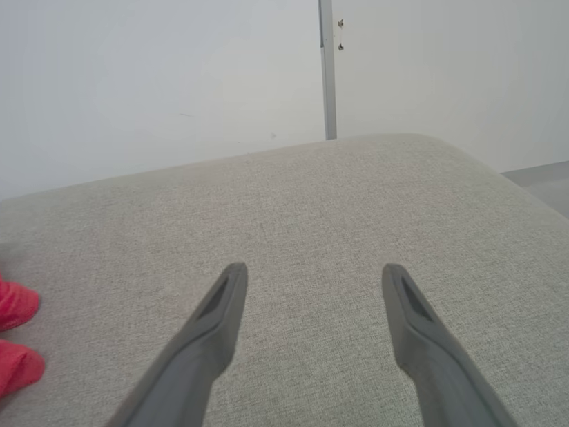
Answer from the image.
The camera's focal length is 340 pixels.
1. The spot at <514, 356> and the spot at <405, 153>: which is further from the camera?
The spot at <405, 153> is further.
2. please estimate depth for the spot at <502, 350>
18.1cm, roughly.
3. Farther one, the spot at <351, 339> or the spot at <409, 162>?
The spot at <409, 162> lies farther out.
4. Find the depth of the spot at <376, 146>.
The spot at <376, 146> sits about 42.8cm away.
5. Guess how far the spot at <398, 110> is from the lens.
Maybe 68.2cm.
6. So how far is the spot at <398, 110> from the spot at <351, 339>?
59.3cm or so.
